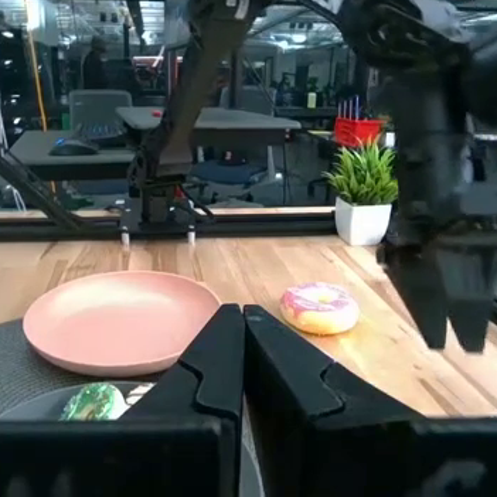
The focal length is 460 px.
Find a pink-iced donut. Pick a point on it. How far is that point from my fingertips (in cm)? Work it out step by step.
Where the fingertips would meet: at (243, 322), depth: about 10.9 cm
Pink-iced donut: at (322, 312), depth: about 47.8 cm
Ahead = object depth - fingertip depth = 47.8 - 10.9 = 36.9 cm
Right of the fingertips: about 11.8 cm
Down from the fingertips: about 5.2 cm
Distance = sqrt(ahead^2 + right^2 + down^2) = sqrt(36.9^2 + 11.8^2 + 5.2^2) = 39.1 cm
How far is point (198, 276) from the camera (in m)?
0.624
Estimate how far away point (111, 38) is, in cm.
353.9
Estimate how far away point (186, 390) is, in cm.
6.5
